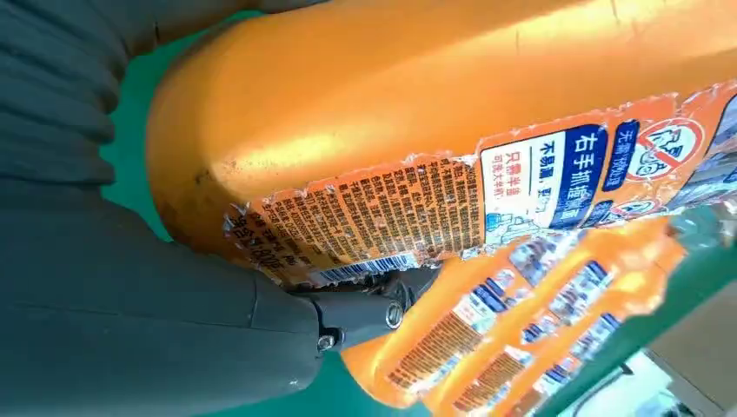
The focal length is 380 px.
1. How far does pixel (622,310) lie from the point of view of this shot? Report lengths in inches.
13.3
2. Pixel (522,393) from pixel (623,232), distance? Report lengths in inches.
6.8
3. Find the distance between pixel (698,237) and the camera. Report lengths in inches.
12.4
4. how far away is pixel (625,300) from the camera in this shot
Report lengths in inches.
13.0
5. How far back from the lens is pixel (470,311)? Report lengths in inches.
9.4
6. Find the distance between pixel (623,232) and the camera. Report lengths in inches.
10.8
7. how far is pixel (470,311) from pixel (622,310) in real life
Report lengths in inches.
7.6
